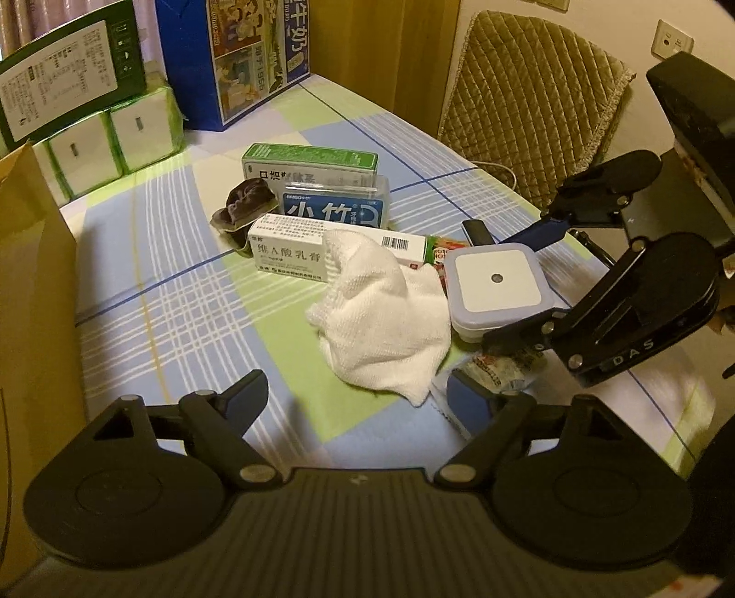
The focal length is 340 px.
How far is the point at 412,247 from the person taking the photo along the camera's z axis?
23.2 cm

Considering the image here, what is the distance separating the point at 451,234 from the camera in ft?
0.993

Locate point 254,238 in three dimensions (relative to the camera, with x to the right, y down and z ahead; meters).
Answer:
(-0.076, -0.038, 0.240)

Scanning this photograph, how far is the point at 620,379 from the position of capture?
0.206 meters

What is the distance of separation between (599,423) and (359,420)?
144 millimetres

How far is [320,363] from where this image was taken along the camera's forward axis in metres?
0.216

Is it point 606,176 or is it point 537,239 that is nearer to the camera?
point 606,176

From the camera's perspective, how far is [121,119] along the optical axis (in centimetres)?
29.6

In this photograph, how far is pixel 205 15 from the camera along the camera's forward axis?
0.281 m

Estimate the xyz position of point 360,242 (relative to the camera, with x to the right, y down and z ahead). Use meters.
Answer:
(0.001, -0.028, 0.195)

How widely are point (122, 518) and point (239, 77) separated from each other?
51.3 centimetres

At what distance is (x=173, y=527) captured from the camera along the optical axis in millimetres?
40

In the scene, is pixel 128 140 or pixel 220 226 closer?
pixel 220 226

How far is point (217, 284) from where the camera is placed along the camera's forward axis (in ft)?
0.831

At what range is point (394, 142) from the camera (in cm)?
40.7

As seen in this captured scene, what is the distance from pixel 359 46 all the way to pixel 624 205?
0.717 metres

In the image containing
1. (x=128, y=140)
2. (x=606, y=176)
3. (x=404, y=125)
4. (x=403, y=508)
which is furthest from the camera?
(x=404, y=125)

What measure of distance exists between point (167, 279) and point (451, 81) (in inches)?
36.60

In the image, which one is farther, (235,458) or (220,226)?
(220,226)

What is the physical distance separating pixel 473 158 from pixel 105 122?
82.7 cm

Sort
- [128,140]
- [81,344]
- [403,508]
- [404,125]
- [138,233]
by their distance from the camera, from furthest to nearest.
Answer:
[404,125], [128,140], [138,233], [81,344], [403,508]

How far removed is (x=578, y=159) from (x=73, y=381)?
0.855 meters

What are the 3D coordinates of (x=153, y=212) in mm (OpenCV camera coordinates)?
(-214, -82, 305)
